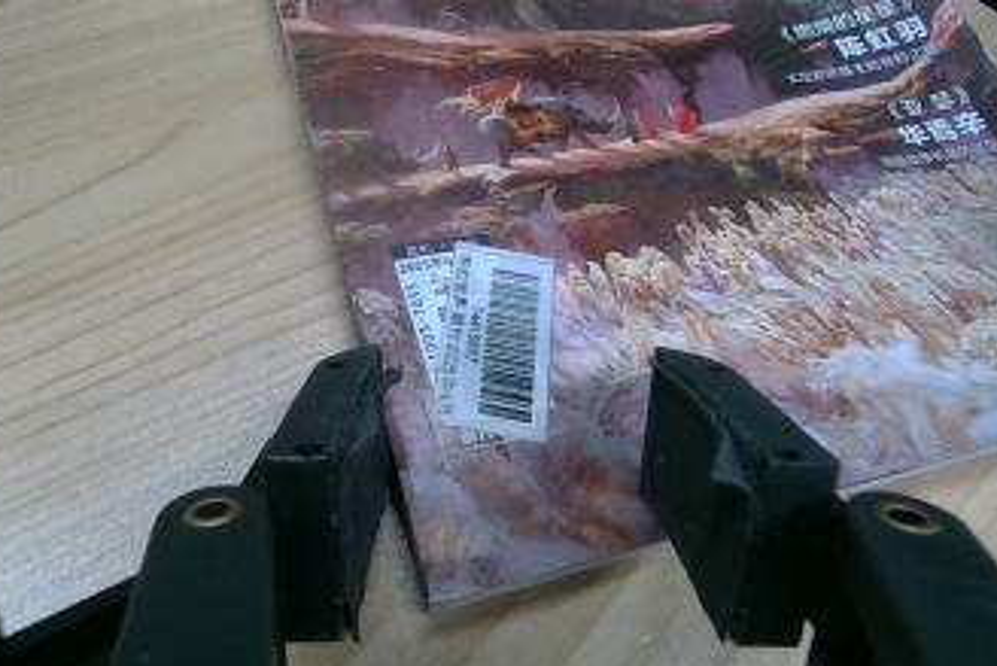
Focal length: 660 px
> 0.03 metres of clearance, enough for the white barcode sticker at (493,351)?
yes
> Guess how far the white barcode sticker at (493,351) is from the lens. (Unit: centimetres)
10.4 centimetres
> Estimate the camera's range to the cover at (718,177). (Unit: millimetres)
147 millimetres
